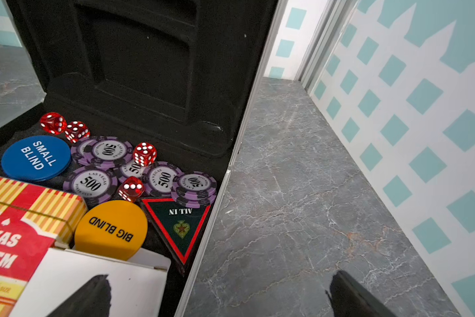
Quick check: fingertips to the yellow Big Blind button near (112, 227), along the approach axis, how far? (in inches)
2.6 in.

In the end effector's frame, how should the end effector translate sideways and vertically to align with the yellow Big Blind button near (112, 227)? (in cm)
7.9 cm to the left / 2.5 cm down.

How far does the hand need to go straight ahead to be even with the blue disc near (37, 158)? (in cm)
11.3 cm.

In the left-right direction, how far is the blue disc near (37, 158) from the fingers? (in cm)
15.8 cm to the left.

